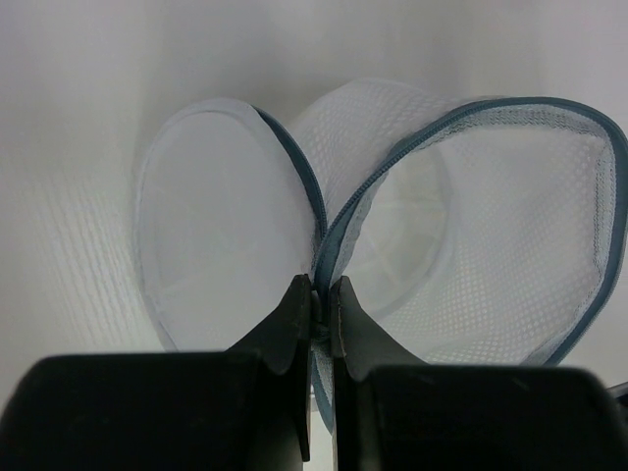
1. What is the depth value of point column 510, row 61? (in cm)
around 27.1cm
2. What is the depth value of point column 224, row 366? (in cm)
around 3.4cm
3. What is the depth value of point column 117, row 104? (in cm)
around 22.5cm
4. What is the depth value of point column 239, row 25? (in cm)
around 22.9cm
5. What is the depth value of point column 144, row 140? (in cm)
around 23.3cm
6. What is the depth value of point column 188, row 264? (in cm)
around 24.4cm
7. Camera-to-point column 166, row 420 range? (in cm)
around 3.1cm
8. How much distance lies between point column 166, row 420 and point column 510, row 61, point to point? (in cm)
around 31.6cm
